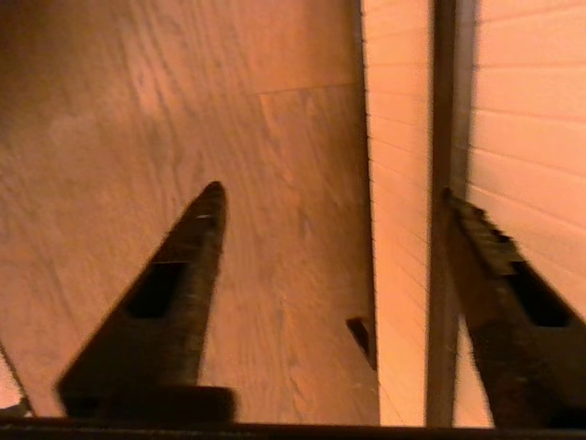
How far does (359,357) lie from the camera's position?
0.601 meters

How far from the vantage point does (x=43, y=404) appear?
0.502 metres

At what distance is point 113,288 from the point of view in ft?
1.558

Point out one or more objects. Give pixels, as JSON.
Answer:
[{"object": "dark handle strip", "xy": [441, 122]}]

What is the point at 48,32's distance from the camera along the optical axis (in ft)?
1.202

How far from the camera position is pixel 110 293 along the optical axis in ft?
1.562

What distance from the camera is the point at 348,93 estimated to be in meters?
0.456

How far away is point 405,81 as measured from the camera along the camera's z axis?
0.288 metres

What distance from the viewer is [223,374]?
55.2cm
